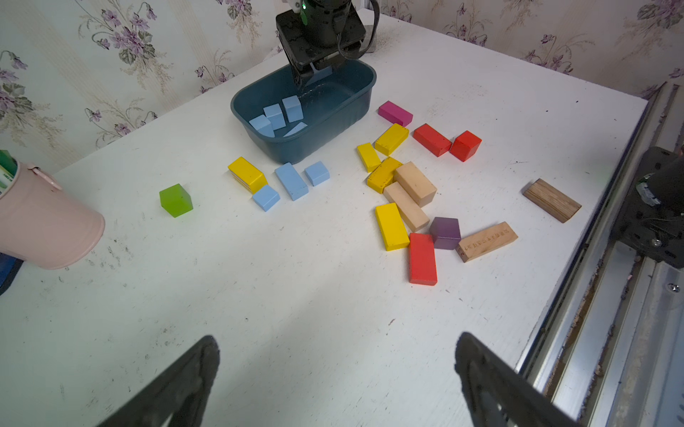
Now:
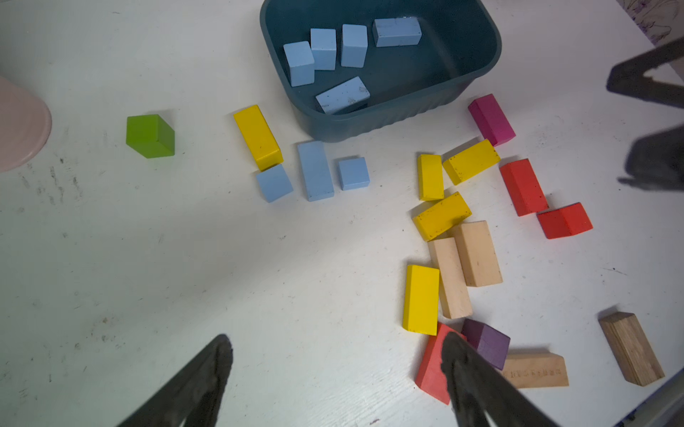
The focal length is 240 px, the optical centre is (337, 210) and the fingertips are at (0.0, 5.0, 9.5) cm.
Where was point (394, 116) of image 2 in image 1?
[332, 131]
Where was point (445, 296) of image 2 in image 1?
[406, 217]
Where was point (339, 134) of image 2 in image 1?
[300, 154]
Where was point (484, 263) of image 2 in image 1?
[419, 183]
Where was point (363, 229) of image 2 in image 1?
[336, 203]
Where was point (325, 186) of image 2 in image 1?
[302, 188]
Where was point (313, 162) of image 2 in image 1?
[289, 176]
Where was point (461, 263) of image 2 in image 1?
[407, 192]
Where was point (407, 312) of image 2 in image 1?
[384, 236]
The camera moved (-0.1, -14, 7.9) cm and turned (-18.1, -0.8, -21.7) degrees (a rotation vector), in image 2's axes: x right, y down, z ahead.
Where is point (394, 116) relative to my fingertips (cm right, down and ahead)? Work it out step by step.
Match in image 1: (332, 131)
Lens distortion: small
Corrected for the turn = (332, 131) rotated by (18.1, 0.8, 21.7) degrees = (385, 41)
Parallax in y = 41 - 116 = -75 px
Pixels from centre = 41 - 210 = -169 px
Depth = (focal length * move down - pixels from centre * move ahead) / parallax = (240 * (-14) - (-169) * 7.9) / (-75) = (-3360 - (-1335.1)) / (-75) = -2024.9 / (-75) = 27.0 cm
Right of the camera: about 6.4 cm
Down from the camera: about -9.9 cm
From the fingertips = (right, down, depth) - fingertips = (6.4, -9.9, 27.0) - (0.0, 5.0, 9.5) = (6.4, -14.9, 17.5) cm
Between the fingers? no
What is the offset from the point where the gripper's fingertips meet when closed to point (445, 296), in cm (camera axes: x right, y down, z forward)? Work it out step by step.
Match in image 1: (406, 217)
Lens distortion: small
Corrected for the turn = (406, 217) rotated by (18.1, 0.8, 21.7) degrees = (418, 168)
Parallax in y = 168 - 296 = -128 px
Pixels from centre = 168 - 210 = -42 px
Depth = (focal length * move down - pixels from centre * move ahead) / parallax = (240 * (-14) - (-42) * 7.9) / (-128) = (-3360 - (-331.8)) / (-128) = -3028.2 / (-128) = 23.7 cm
Right of the camera: about 10.6 cm
Down from the camera: about 8.0 cm
From the fingertips = (right, down, depth) - fingertips = (10.6, 8.0, 23.7) - (0.0, 5.0, 9.5) = (10.6, 3.0, 14.2) cm
Between the fingers? no
